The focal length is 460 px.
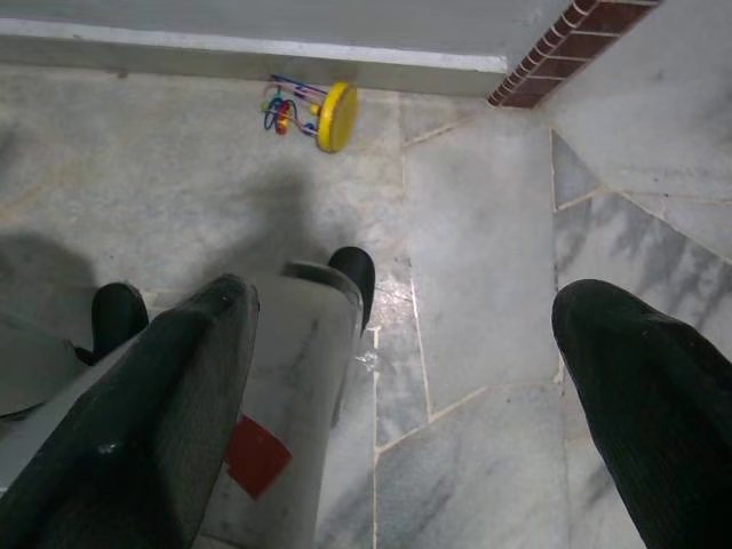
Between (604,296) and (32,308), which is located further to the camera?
(32,308)

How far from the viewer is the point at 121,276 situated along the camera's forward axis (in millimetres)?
621

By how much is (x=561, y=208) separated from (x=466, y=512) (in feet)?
1.466

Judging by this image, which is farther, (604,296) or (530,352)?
(530,352)

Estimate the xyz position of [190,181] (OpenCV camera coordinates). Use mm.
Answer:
(-233, -122, 619)

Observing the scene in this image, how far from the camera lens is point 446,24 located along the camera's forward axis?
0.468 meters

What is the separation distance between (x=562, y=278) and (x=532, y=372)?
138 mm

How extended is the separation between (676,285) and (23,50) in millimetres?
918

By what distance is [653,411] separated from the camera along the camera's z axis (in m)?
0.069

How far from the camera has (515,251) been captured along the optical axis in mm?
641

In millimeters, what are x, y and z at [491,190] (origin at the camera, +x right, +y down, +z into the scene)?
(175, -113, 636)

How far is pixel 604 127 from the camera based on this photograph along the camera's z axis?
2.101ft

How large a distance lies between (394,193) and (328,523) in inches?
18.34

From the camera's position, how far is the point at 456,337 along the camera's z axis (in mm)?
640

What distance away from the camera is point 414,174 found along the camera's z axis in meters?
0.631

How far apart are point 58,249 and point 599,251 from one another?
74.2 cm

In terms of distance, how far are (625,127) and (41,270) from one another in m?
0.822

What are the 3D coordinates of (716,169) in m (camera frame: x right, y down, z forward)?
(0.500, -0.146, 0.651)

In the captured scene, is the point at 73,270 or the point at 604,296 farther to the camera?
the point at 73,270

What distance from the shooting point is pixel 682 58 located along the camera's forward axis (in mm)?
638

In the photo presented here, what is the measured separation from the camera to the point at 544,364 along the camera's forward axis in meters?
0.647
